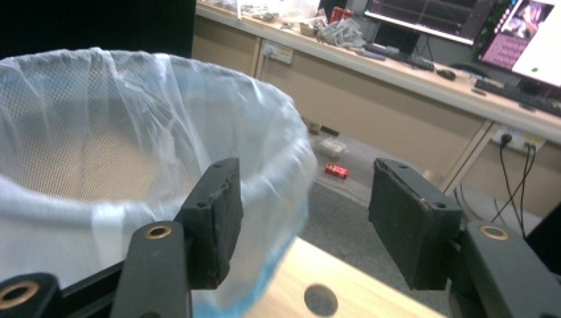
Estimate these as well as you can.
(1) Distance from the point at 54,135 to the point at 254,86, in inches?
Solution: Roughly 7.6 in.
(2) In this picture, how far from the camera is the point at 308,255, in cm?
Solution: Roughly 45.8 cm.
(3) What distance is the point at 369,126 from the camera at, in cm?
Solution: Roughly 145.8 cm.
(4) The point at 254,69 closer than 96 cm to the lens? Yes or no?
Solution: No.
